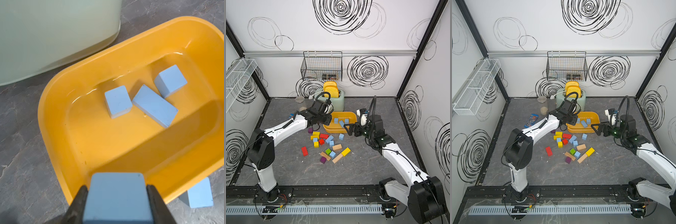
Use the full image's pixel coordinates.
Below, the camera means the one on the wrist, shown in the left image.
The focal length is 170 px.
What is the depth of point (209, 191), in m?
0.203
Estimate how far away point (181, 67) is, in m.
0.271
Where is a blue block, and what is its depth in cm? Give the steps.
Position in the image: (117, 202)
Endpoints: (84, 208), (149, 208)
Size in the image = 149 - 84 = 65 px
Real size ≈ 3.0 cm
Depth = focal length · real size / size in the image = 170 · 3.0 / 65 = 7.8 cm
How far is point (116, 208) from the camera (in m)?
0.076
